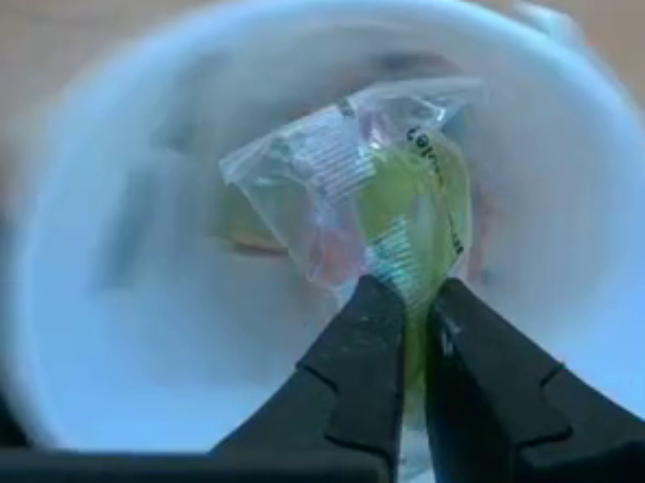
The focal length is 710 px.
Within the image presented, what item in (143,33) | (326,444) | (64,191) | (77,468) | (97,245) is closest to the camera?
(77,468)

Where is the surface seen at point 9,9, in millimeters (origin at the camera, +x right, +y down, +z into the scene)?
(-109, -81, 244)

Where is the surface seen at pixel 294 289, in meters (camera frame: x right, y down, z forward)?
(-0.010, 0.017, 0.253)

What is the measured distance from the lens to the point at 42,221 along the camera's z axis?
0.149 meters

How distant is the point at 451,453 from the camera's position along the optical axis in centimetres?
8.2

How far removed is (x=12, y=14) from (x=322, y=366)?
22.1cm

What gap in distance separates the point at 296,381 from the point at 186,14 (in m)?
0.196

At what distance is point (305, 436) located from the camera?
0.205 ft

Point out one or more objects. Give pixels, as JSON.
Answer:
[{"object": "clear-wrapped greenish candy", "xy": [374, 186]}, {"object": "white basket", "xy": [602, 208]}]

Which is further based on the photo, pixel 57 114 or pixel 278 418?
pixel 57 114

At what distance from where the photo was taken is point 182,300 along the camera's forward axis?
227 millimetres

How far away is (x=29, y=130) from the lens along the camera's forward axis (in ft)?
0.856

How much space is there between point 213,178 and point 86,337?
7.2cm

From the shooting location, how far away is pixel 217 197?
0.781 feet

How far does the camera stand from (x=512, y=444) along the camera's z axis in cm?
6.2

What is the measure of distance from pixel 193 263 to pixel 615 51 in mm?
160

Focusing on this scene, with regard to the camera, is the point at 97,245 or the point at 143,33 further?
the point at 143,33

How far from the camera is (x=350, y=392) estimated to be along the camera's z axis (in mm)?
70
